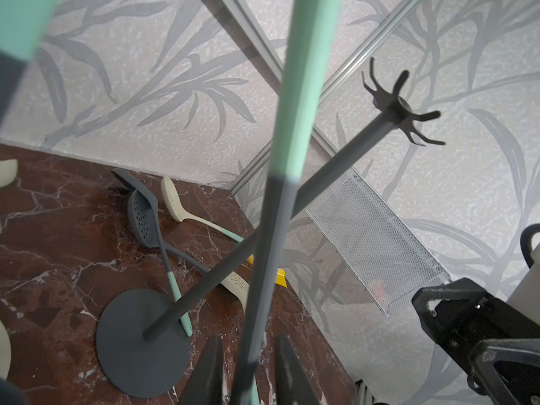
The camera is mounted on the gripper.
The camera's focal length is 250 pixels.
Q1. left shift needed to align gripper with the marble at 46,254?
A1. yep

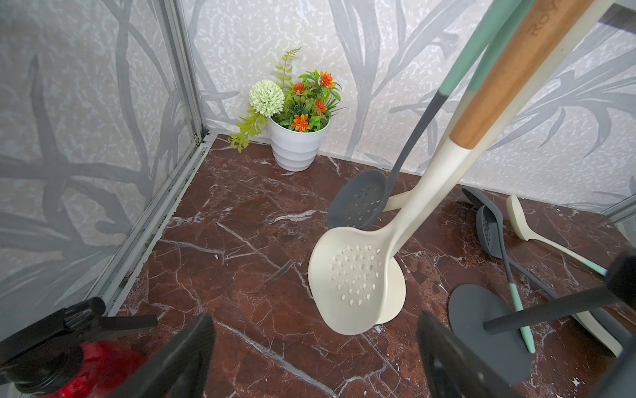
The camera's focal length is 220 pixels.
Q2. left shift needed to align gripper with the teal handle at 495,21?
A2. nope

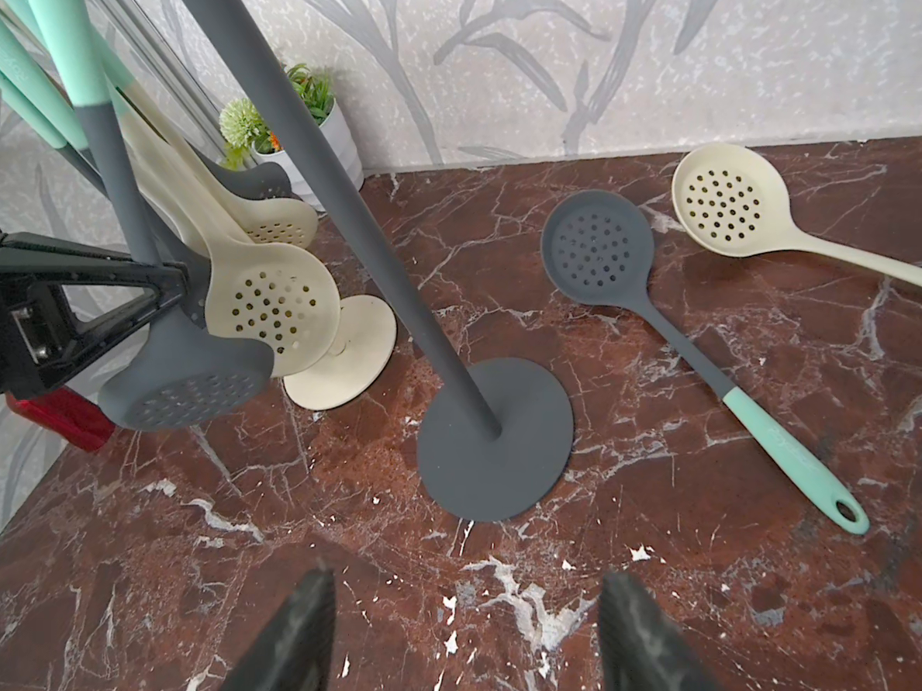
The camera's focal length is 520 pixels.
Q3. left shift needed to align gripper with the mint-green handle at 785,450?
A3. nope

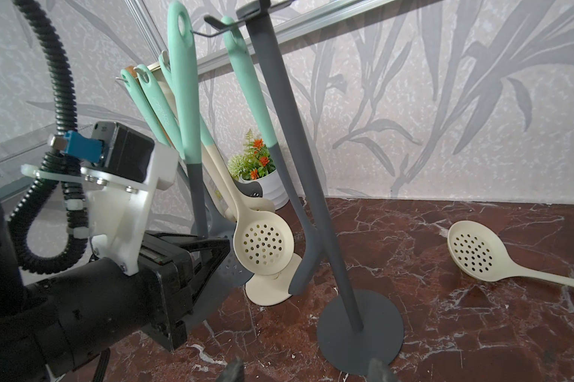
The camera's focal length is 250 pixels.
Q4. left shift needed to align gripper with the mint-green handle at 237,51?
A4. yep

